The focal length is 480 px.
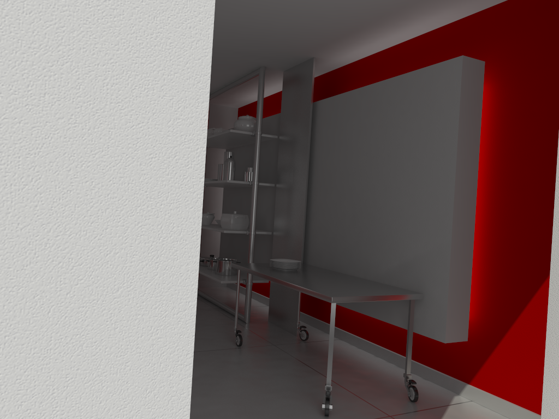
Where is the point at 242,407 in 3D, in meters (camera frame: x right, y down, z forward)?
(-0.22, 1.16, 2.84)

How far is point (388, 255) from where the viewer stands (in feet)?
11.6

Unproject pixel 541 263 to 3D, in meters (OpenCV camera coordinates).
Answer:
(1.52, 0.31, 2.81)

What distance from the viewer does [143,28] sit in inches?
29.6

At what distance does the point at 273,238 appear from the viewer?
16.5ft

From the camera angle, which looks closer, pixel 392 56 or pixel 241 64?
pixel 392 56

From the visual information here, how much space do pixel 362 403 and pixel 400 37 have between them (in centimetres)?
276

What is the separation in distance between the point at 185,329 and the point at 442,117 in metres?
2.75

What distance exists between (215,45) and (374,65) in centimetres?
142

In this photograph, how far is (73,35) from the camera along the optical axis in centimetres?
71

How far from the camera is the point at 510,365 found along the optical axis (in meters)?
2.94

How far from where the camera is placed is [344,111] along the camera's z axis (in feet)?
13.5

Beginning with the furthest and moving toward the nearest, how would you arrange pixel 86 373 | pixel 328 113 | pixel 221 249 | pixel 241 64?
pixel 221 249, pixel 241 64, pixel 328 113, pixel 86 373

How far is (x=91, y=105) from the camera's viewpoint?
719 mm

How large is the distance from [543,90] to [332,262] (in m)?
2.07

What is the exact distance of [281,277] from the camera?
346cm

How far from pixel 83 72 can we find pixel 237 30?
3448 millimetres

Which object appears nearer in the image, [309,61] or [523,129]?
[523,129]

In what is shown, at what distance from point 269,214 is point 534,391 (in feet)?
10.2

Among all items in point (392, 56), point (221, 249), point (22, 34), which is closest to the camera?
point (22, 34)

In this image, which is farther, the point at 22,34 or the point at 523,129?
the point at 523,129

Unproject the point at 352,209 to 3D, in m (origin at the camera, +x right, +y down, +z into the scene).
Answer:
(0.59, 0.00, 3.95)

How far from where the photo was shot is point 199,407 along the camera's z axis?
9.19 ft
